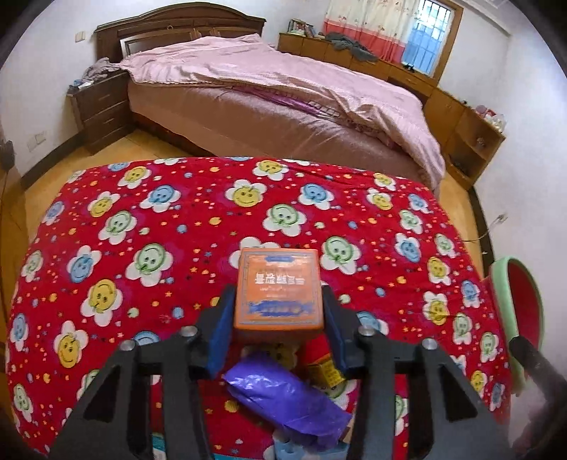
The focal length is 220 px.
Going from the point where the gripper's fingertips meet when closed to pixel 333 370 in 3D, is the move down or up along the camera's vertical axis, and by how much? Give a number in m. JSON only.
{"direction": "down", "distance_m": 0.040}

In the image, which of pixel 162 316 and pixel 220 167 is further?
pixel 220 167

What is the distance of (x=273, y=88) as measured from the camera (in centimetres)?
70.4

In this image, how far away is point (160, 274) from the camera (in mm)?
146

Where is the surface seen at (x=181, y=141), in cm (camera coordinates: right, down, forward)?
(-56.2, -52.3, 105.8)

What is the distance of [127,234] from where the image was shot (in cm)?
16.1

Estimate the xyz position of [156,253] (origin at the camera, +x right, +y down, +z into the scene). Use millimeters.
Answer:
(-102, 16, 156)

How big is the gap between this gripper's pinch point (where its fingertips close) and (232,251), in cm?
5.9

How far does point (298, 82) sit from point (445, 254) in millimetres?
791

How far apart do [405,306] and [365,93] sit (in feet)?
3.635

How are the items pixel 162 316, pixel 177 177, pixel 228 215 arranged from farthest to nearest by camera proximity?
pixel 177 177 → pixel 228 215 → pixel 162 316

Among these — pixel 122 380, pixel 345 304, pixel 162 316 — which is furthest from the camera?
pixel 345 304

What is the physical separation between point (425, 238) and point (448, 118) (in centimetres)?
278.1

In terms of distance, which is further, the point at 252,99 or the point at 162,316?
the point at 252,99

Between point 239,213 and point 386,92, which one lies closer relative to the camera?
point 239,213

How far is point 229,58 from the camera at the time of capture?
1087 mm

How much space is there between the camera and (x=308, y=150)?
0.721 m

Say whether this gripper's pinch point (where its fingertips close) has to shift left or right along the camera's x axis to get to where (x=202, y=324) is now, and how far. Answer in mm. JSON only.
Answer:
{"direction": "left", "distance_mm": 33}

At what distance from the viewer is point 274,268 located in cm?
11.4

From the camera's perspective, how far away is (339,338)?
0.075 metres

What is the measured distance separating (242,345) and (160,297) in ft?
0.224

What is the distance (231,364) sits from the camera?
4.62 inches

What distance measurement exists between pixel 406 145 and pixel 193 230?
2.172 ft

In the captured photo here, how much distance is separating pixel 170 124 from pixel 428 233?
4.185 ft

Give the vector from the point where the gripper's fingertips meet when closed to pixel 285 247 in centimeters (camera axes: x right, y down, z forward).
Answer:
(0.4, -2.4, 5.0)

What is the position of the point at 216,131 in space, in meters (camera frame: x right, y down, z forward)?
(-0.289, -0.459, 0.873)

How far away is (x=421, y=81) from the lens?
70.77 inches
